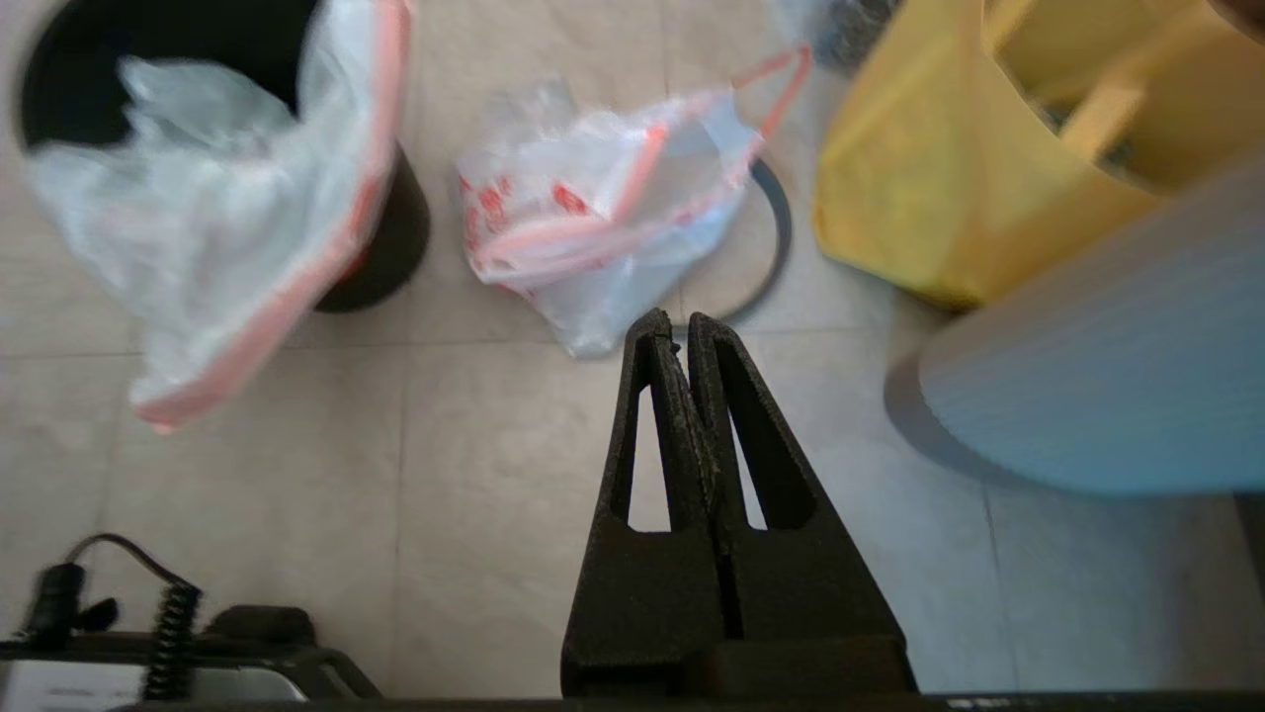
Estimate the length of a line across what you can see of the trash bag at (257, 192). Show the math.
True span ≈ 22.7 cm
Endpoints: (90, 270), (394, 130)
Apparent span = √((394 - 90)² + (270 - 130)²) = 335 px
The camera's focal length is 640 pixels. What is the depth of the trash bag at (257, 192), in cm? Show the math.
Distance from the camera = focal length · true span / apparent span = 640 · 22.7 / 335 = 43.4 cm
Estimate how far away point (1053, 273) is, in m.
0.453
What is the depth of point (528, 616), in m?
0.622
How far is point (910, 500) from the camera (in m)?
0.662
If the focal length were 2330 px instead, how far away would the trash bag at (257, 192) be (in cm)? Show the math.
Distance from the camera = focal length · true span / apparent span = 2330 · 22.7 / 335 = 157.9 cm
